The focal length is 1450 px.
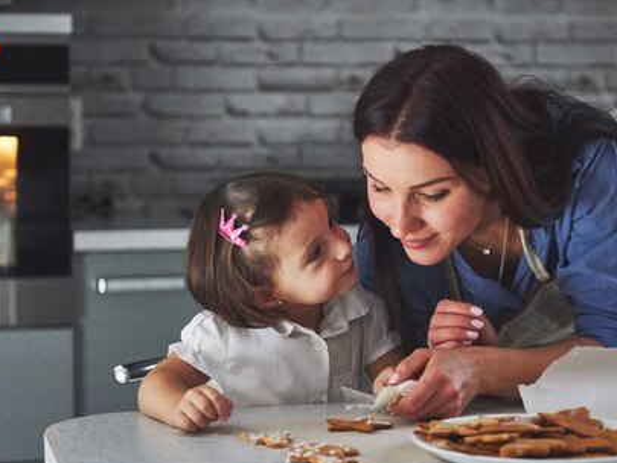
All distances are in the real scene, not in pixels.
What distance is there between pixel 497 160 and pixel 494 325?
32cm

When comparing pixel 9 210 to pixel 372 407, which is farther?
pixel 9 210

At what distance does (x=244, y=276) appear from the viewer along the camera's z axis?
1976 millimetres

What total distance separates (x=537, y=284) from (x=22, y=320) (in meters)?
1.73

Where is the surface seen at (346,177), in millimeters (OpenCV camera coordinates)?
(104, -148, 3973)

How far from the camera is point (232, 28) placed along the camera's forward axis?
3979 mm

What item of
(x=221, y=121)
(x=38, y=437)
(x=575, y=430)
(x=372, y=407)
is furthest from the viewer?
(x=221, y=121)

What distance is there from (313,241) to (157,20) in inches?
82.7

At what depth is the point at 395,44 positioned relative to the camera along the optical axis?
4082mm

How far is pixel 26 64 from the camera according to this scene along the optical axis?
3.40 meters

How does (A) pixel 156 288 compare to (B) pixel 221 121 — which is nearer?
(A) pixel 156 288

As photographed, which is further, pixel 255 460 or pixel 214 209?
pixel 214 209

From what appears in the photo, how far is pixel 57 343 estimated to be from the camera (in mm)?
3379

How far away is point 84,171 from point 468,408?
2385mm

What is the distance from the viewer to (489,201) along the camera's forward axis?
1885 millimetres

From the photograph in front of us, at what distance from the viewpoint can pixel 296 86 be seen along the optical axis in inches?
159

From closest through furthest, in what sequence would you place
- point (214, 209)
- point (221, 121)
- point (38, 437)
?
1. point (214, 209)
2. point (38, 437)
3. point (221, 121)

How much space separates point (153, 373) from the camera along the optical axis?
176 centimetres

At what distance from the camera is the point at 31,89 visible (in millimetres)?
3409

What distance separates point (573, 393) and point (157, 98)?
2480mm

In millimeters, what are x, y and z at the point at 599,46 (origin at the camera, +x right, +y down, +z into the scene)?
(850, -541, 4229)

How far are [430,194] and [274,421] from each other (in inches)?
13.7

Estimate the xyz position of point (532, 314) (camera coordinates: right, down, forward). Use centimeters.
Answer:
(31, 11, 198)
